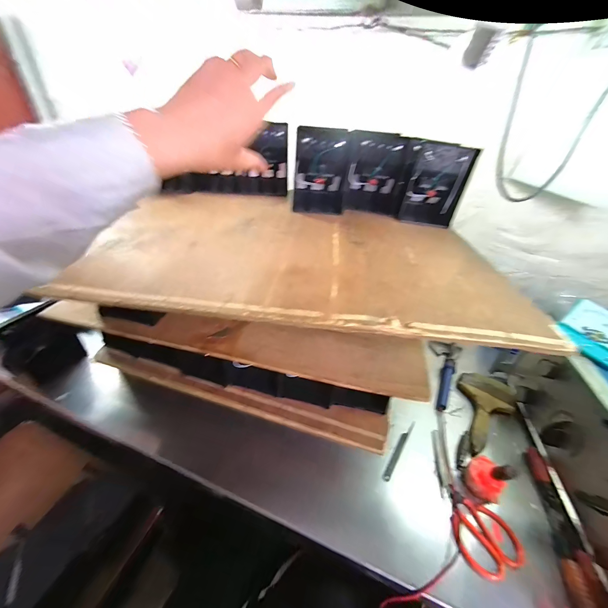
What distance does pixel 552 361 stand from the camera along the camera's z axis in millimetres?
451

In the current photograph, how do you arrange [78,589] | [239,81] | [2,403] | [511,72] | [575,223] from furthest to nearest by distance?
[2,403] > [575,223] > [511,72] > [78,589] > [239,81]

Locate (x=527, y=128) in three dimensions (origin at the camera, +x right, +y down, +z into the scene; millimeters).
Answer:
(515, -402, 609)

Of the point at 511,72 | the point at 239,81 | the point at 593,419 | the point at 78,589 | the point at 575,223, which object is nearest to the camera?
the point at 239,81

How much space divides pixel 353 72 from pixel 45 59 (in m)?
1.21

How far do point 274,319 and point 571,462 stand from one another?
504 mm

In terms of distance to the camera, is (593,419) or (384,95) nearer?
(593,419)

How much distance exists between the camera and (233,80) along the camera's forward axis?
24.0cm

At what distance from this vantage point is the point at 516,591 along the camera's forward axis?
41.0cm

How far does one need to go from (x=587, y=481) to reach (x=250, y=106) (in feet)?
2.07

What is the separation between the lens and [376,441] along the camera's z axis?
0.44m

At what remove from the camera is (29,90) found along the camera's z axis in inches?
41.70

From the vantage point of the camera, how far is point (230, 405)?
19.16 inches

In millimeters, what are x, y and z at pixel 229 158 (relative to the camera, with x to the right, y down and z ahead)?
(-72, -140, 257)

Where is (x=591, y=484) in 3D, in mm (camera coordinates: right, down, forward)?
(394, 247, 363)

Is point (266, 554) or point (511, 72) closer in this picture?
point (266, 554)

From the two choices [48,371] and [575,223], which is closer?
[48,371]

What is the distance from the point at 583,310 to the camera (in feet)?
1.59

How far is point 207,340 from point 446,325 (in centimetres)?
32.7

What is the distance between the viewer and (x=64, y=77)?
1.03 m

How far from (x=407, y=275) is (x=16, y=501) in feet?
3.18

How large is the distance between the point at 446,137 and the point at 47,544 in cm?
113.3

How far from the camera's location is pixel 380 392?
1.172 ft
